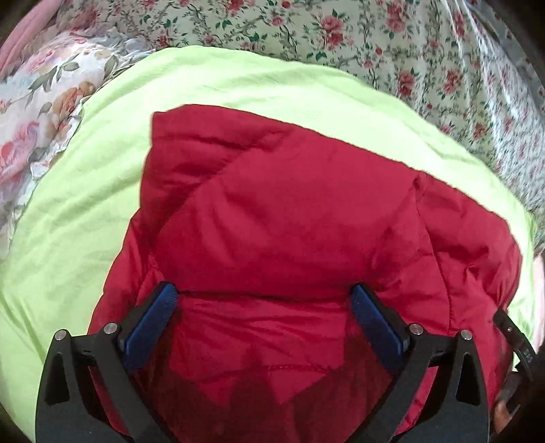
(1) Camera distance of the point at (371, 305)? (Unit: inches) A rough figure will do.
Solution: Its depth is about 3 inches.
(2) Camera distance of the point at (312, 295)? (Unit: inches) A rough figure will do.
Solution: Its depth is about 4 inches.
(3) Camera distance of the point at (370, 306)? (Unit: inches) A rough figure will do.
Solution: Its depth is about 3 inches.
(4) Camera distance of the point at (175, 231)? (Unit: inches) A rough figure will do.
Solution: Its depth is about 4 inches.
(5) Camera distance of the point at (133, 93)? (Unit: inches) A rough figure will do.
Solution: Its depth is about 8 inches.
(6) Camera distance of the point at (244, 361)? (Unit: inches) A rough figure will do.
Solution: Its depth is about 4 inches.
